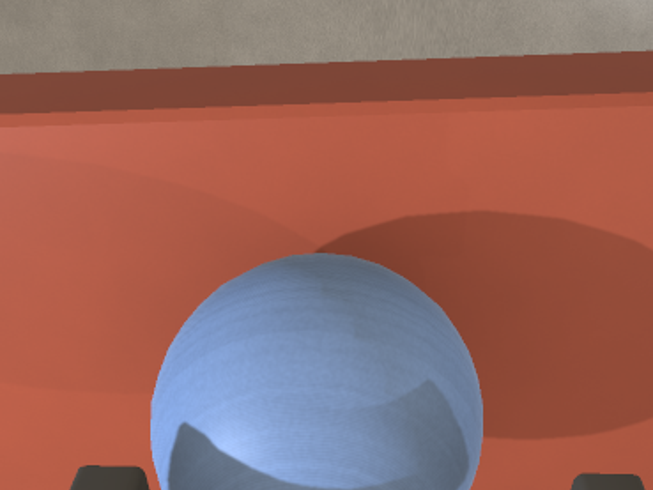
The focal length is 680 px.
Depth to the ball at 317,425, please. approximately 10.3cm
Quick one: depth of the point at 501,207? approximately 14.3cm
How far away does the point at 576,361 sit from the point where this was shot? approximately 16.5cm
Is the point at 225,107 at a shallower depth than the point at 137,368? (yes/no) yes
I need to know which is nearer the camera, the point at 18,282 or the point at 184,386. the point at 184,386
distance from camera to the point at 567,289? approximately 15.3cm
